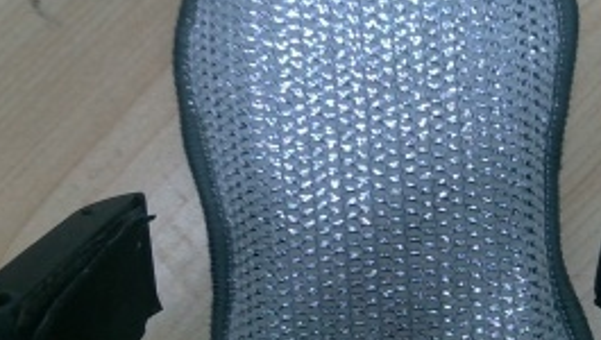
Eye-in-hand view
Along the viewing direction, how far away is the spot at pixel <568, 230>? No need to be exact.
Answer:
13 cm
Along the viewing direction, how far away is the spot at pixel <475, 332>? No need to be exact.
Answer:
11 cm
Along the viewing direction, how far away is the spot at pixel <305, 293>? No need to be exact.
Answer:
12 cm
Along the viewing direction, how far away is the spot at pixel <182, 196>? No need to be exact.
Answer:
14 cm
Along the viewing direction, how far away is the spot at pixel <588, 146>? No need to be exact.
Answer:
13 cm
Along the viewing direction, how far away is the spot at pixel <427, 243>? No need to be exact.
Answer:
12 cm
